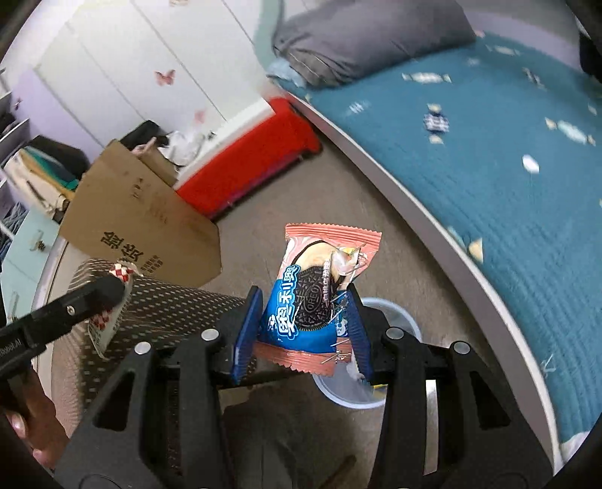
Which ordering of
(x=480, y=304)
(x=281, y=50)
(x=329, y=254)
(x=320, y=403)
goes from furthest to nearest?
(x=281, y=50), (x=320, y=403), (x=480, y=304), (x=329, y=254)

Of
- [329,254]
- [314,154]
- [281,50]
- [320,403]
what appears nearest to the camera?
[329,254]

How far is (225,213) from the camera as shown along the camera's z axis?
141.8 cm

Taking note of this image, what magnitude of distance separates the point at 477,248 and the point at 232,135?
115.7 centimetres

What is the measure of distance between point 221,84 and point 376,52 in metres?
0.932

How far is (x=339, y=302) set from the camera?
103 mm

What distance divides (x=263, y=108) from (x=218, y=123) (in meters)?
0.396

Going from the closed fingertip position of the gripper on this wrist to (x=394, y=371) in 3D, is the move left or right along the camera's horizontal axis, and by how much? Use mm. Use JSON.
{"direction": "right", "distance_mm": 27}

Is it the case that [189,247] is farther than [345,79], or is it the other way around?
[189,247]

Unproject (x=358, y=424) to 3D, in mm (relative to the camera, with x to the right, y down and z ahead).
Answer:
(172, 601, 519)

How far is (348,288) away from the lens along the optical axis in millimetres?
105

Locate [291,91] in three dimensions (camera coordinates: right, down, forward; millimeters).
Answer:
(-56, -689, 998)

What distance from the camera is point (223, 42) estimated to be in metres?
0.934

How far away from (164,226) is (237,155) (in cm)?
51.4

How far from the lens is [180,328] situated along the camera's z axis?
0.296 m

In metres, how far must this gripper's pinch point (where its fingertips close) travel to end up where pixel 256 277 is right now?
0.938

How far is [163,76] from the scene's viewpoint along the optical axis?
94.1cm

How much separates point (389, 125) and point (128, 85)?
1.439 m

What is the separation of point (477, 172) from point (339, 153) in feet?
3.127

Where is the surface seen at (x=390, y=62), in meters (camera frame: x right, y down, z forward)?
(0.335, -0.642, 0.662)

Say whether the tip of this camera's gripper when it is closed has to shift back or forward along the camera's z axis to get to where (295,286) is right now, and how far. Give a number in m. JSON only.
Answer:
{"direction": "back", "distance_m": 0.021}

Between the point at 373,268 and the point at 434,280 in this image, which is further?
the point at 373,268

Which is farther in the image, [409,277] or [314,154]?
[314,154]

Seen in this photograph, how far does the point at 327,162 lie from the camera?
121.7cm

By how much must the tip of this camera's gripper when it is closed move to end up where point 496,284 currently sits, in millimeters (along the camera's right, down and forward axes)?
(277, 41, 110)

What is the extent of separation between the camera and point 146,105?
1.019 m

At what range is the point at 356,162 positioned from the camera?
67.9 cm
